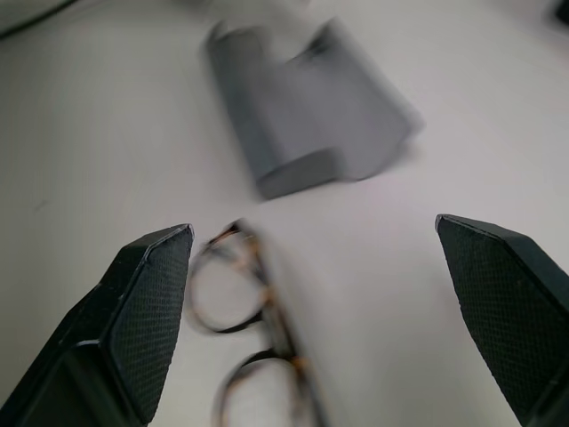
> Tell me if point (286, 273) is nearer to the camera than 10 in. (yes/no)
yes
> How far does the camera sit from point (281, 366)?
approximately 6.4 in
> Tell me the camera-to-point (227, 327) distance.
approximately 6.8 in
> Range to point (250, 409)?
approximately 5.9 in
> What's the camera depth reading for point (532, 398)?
approximately 2.5 in
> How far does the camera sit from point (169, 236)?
approximately 3.3 in
